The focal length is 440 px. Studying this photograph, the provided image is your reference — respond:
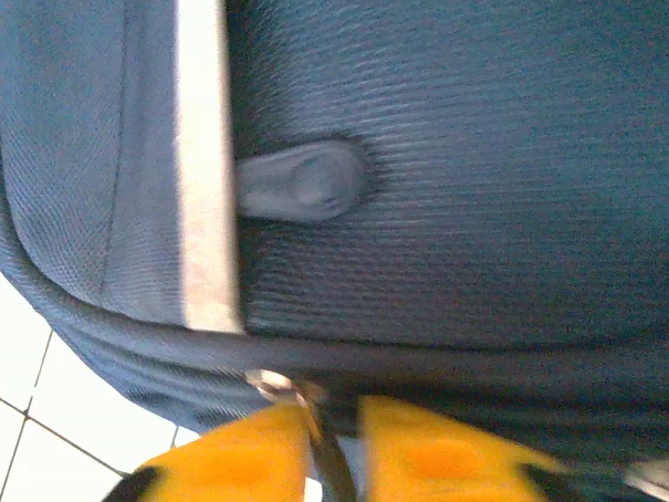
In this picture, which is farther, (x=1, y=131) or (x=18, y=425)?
(x=18, y=425)

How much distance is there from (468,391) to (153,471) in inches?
2.23

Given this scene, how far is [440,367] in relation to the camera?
0.081m

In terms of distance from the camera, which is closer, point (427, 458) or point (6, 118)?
point (427, 458)

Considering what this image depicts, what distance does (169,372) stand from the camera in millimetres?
96

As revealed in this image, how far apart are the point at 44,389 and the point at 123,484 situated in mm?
237

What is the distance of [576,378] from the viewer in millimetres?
77

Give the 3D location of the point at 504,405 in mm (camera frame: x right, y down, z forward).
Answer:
(33, 30, 83)

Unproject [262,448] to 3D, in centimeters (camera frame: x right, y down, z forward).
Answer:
(-1.1, 3.2, 6.9)

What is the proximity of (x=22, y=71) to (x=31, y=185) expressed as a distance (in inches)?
1.16

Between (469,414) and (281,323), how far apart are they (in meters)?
0.041

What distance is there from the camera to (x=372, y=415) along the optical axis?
8.0 cm

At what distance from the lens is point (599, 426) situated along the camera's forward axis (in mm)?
79

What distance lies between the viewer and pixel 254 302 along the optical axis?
0.086 meters

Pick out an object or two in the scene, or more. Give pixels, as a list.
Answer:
- metal ring (273, 384)

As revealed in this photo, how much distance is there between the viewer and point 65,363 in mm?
242

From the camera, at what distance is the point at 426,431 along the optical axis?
0.072 meters

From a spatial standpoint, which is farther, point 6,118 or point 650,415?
point 6,118
